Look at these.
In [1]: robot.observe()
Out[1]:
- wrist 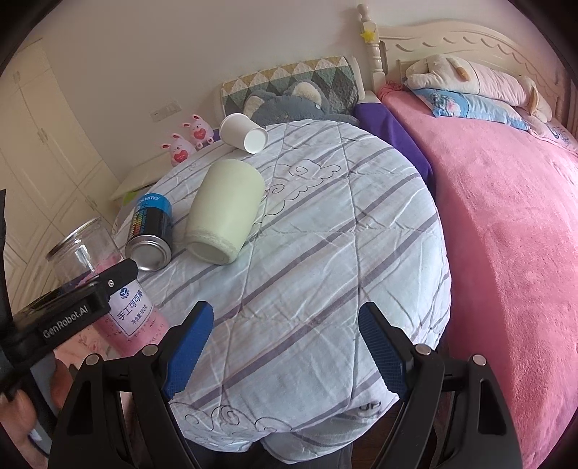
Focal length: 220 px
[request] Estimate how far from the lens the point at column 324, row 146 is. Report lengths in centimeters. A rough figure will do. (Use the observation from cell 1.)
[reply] Approximately 33 cm
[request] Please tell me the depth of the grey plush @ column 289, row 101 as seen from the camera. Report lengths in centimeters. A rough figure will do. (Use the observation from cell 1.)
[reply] Approximately 79 cm
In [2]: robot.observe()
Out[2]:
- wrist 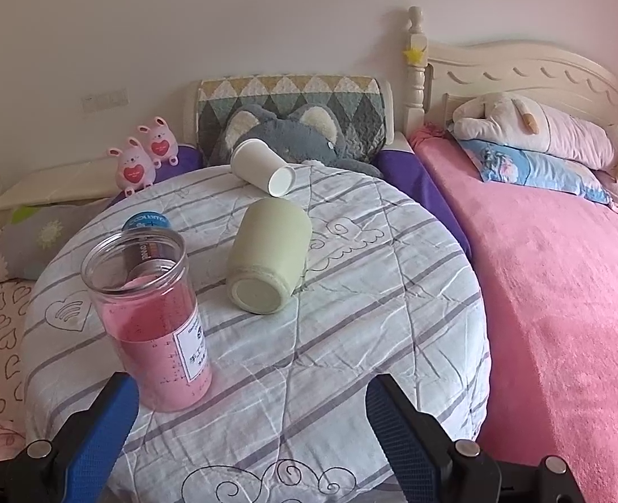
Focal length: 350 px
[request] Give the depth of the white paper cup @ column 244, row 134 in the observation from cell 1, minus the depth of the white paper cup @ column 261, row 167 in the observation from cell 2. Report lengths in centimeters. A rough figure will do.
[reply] -16 cm
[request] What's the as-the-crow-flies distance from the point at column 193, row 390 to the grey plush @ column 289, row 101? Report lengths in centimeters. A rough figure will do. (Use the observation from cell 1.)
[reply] Approximately 98 cm
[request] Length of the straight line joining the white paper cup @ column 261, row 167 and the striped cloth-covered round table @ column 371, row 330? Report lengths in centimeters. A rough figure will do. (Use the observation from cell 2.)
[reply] Approximately 31 cm
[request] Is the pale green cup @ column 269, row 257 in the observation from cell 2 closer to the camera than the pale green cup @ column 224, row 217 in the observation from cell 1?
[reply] No
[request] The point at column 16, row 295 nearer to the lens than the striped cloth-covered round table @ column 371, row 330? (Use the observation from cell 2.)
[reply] No
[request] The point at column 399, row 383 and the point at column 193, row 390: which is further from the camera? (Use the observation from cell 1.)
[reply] The point at column 193, row 390
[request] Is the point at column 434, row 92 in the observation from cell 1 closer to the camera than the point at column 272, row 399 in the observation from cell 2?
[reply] No
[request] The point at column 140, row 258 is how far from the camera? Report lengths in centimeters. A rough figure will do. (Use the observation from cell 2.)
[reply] Approximately 21 cm
